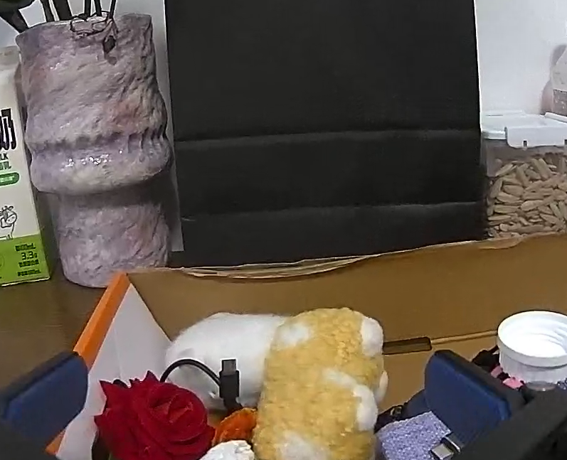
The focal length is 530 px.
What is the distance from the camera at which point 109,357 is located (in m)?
0.243

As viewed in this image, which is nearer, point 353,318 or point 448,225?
point 353,318

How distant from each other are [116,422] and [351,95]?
313 millimetres

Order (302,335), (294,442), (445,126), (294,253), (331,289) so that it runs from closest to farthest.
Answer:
(294,442), (302,335), (331,289), (445,126), (294,253)

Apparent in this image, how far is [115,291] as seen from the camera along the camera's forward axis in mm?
286

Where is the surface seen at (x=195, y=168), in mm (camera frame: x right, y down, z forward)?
(-73, -51, 434)

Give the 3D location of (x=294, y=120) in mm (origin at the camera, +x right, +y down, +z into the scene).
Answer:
(10, -89, 426)

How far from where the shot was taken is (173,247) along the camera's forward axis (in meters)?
0.517

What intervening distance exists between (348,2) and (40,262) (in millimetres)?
377

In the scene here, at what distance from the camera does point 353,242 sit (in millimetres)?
450

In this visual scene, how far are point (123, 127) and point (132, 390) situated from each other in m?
0.265

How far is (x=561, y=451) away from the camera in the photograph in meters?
0.081

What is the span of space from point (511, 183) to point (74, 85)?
0.383 meters

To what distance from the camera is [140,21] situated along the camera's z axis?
42.4 centimetres

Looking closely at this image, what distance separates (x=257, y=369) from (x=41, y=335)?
0.226 m

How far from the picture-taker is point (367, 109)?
0.422 meters

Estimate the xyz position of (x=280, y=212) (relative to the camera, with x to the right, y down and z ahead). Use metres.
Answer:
(-0.002, -0.015, 0.444)

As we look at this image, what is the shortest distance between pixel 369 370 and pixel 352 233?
213 millimetres

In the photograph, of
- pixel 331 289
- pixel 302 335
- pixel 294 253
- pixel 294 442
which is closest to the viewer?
pixel 294 442

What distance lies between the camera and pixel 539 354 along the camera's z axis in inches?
7.86

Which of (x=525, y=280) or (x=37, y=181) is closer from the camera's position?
(x=525, y=280)

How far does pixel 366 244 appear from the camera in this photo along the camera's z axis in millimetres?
450

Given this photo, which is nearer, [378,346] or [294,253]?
[378,346]
